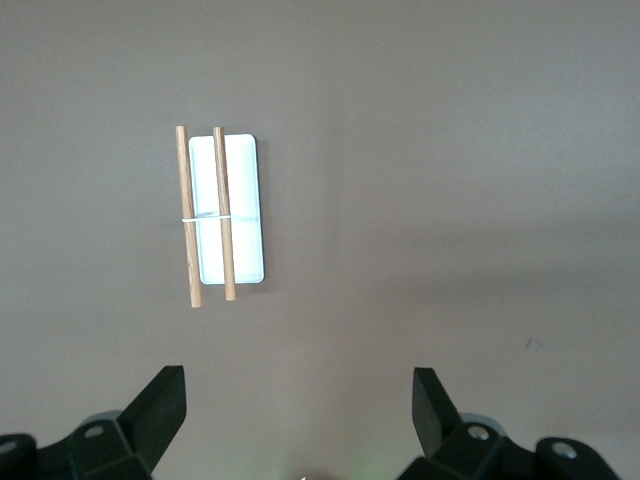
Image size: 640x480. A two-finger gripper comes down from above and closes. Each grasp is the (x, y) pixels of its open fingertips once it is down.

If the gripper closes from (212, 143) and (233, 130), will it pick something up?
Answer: Yes

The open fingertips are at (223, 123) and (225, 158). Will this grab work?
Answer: Yes

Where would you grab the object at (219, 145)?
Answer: [[211, 141], [235, 140]]

